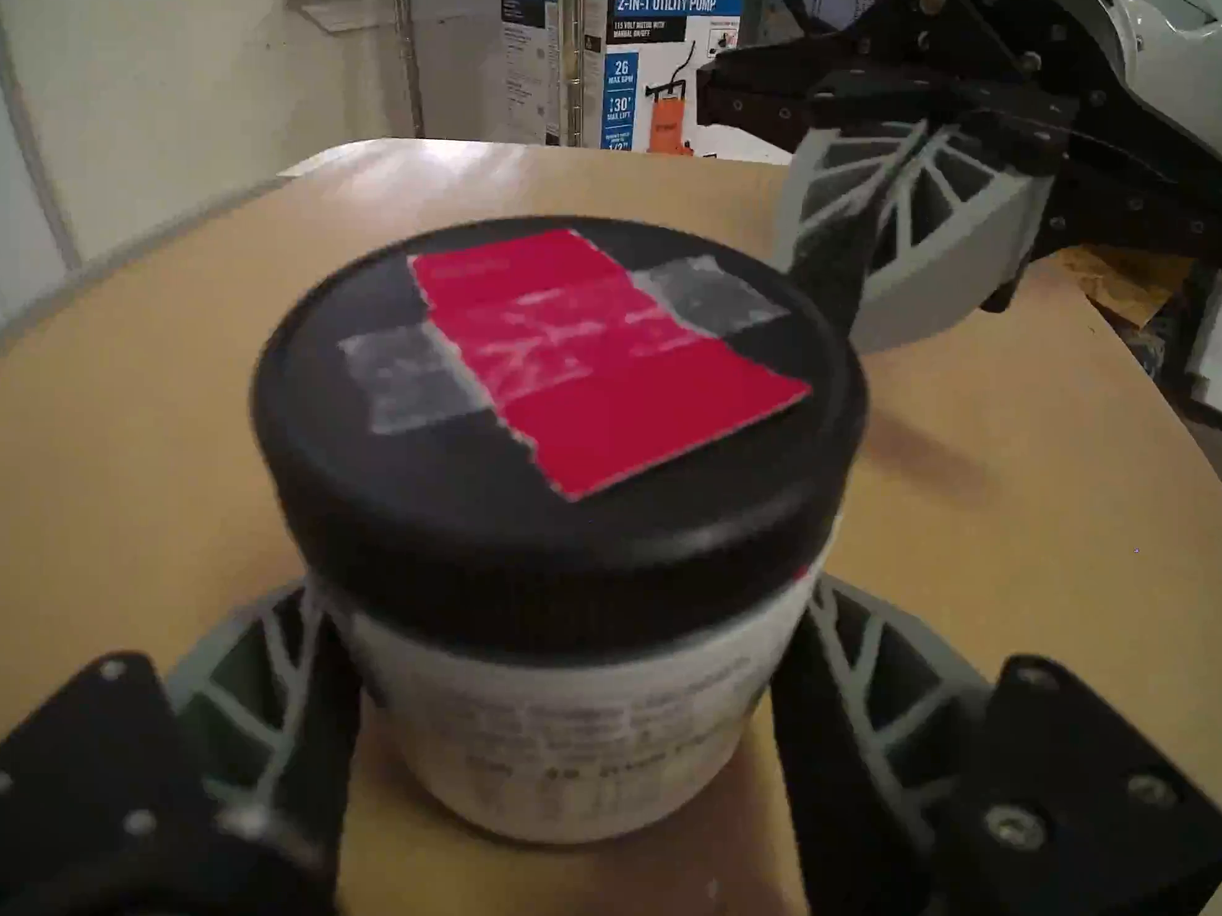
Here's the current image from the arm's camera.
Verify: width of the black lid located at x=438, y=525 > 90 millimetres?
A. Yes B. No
B.
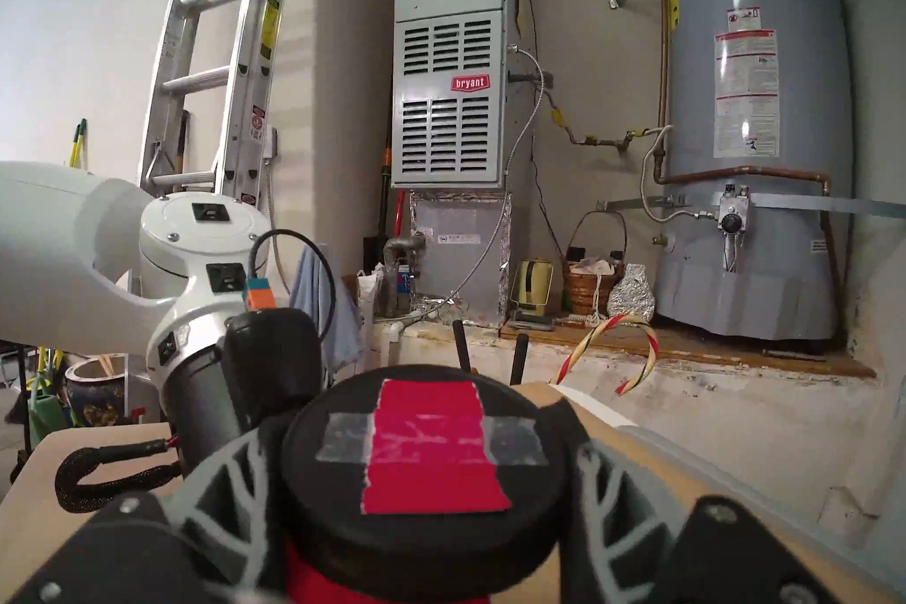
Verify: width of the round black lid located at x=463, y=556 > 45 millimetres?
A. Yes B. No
A.
